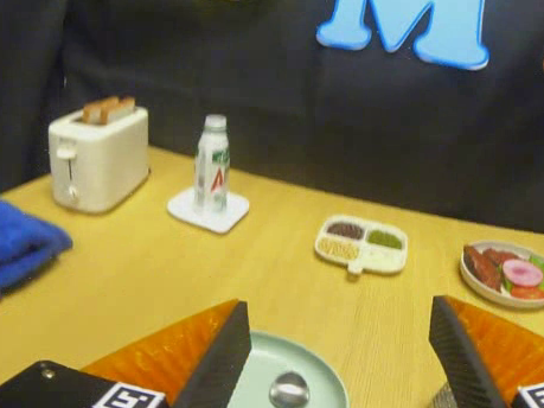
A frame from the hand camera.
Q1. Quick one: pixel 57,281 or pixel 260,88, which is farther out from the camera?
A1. Pixel 260,88

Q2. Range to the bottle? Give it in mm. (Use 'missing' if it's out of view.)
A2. 680 mm

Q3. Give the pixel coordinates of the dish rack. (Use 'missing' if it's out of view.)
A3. missing

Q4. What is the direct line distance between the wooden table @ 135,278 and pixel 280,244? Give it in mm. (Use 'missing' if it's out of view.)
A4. 257 mm

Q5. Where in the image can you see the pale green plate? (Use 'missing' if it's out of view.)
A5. 326,403

